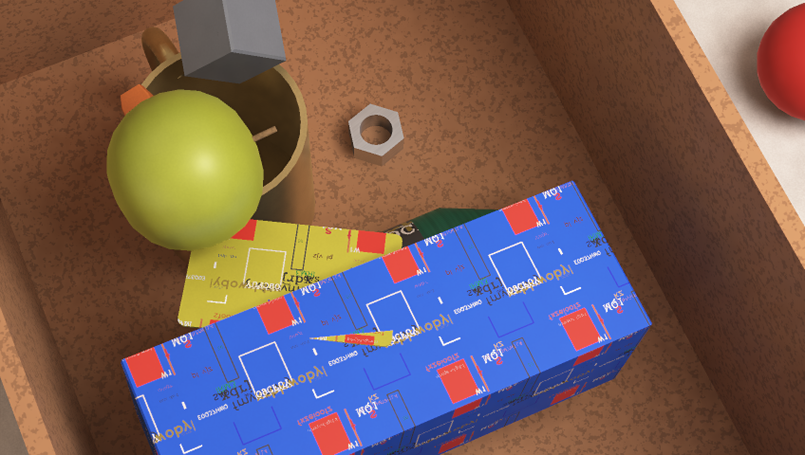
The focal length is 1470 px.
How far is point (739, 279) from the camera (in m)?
0.63
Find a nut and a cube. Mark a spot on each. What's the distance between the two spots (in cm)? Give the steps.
Nut: pixel (376, 119), depth ≈ 75.3 cm
Cube: pixel (228, 38), depth ≈ 61.8 cm
Difference in the image plane ≈ 6.5 cm
Depth difference = 75.3 − 61.8 = 13.5 cm
Total distance = √(difference in the image plane² + depth difference²) = √(6.5² + 13.5²) = 15.0 cm
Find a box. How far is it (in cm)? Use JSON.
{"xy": [447, 362], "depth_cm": 58.7}
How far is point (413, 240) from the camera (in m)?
0.68
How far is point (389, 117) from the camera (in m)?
0.75
